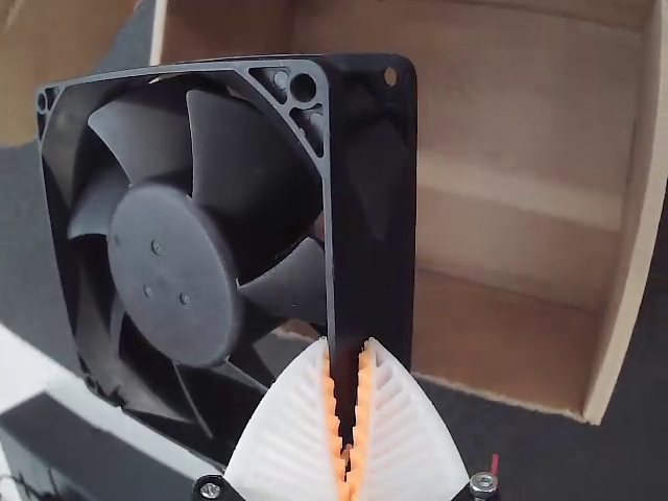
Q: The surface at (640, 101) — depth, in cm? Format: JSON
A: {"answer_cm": 18.0}
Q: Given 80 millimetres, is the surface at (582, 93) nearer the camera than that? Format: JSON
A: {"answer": false}
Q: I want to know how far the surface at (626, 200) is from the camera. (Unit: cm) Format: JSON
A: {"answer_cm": 19.5}
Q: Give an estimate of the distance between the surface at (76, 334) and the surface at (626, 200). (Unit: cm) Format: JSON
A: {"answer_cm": 21.9}
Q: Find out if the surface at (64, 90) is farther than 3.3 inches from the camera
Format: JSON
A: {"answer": true}
